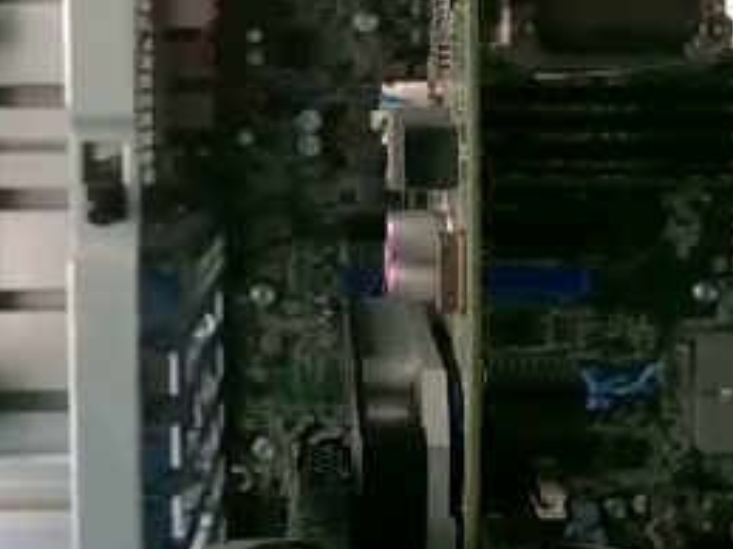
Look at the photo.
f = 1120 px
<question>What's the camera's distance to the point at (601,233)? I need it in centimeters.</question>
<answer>Its depth is about 41.6 cm.</answer>
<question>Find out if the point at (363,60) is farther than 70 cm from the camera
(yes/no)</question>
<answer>No</answer>
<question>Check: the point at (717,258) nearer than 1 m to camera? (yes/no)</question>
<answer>Yes</answer>
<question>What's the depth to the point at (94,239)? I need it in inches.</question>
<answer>Approximately 10.4 in.</answer>
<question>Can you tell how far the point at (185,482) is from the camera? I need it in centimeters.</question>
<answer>Somewhere near 32.6 cm.</answer>
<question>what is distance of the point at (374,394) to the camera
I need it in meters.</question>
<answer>Depth: 0.139 m.</answer>
